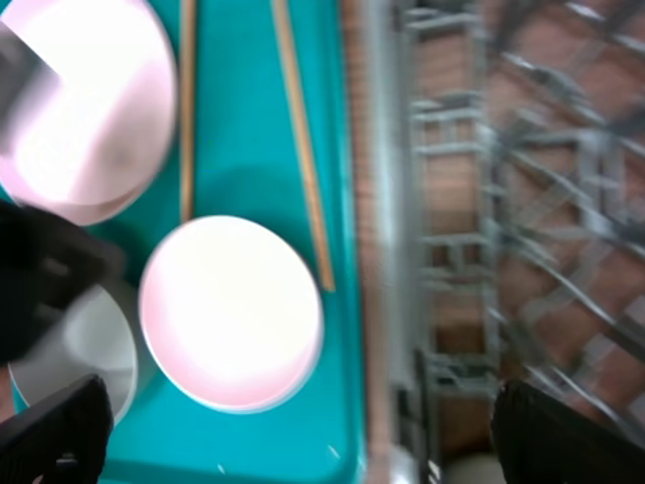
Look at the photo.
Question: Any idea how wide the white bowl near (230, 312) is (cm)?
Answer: 13.0 centimetres

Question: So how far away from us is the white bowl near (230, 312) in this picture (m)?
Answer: 0.303 metres

